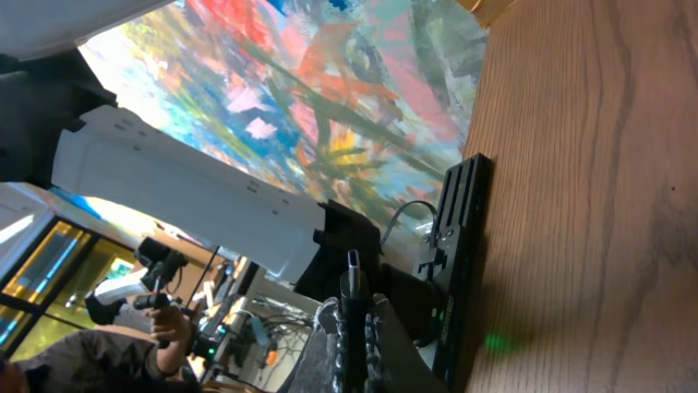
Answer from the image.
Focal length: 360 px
the surface at [357, 51] → the surface at [48, 183] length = 72.4 cm.
depth of the surface at [357, 51] = 83.6 cm.
camera-to-surface at [611, 371] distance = 21.5 cm.
